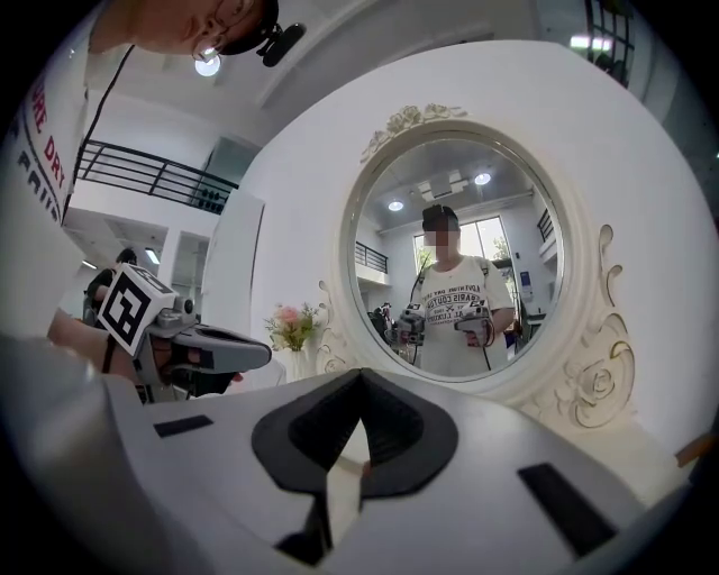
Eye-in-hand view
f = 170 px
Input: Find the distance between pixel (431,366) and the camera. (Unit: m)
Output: approx. 0.289 metres
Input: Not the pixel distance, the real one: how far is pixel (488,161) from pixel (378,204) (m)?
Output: approx. 0.282 metres
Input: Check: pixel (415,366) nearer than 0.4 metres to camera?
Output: yes
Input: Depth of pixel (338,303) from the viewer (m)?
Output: approx. 0.409 metres
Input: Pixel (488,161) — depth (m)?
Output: approx. 0.262 metres
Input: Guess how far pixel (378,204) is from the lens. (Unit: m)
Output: approx. 0.423 metres
